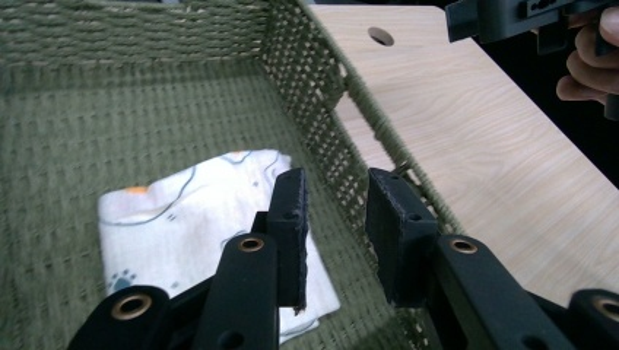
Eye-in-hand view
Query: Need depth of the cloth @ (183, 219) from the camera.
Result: About 24.5 centimeters
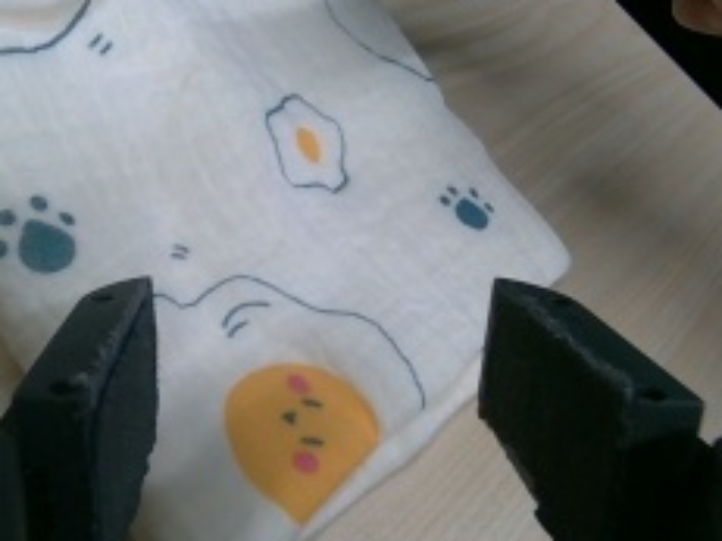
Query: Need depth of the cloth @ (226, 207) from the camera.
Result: About 15.0 centimeters
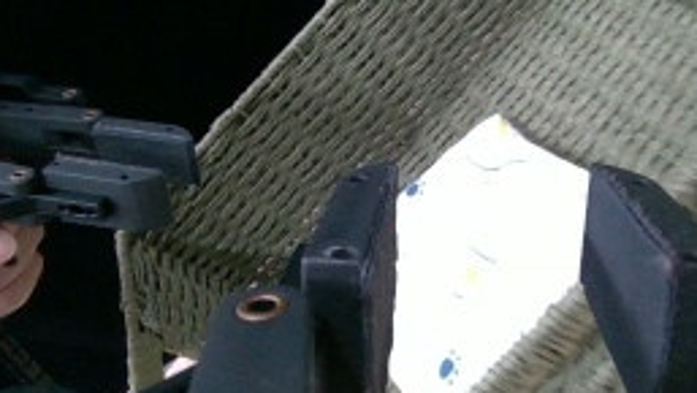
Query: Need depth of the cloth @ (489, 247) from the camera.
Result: About 31.4 centimeters
